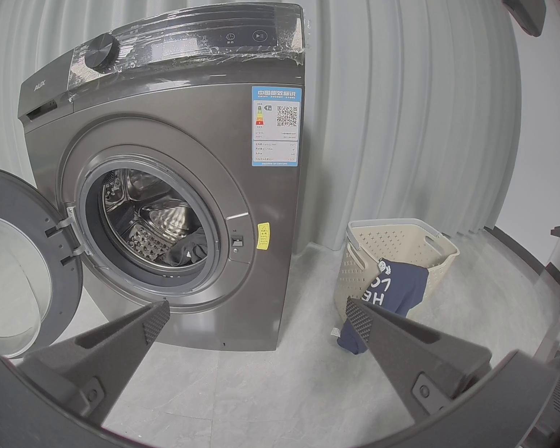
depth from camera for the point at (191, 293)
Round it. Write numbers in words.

Fifteen inches.

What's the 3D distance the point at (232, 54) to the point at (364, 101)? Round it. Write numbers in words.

Twenty-eight inches.

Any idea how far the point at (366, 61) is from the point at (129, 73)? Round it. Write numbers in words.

Thirty-three inches.

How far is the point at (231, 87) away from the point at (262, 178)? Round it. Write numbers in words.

Five inches.

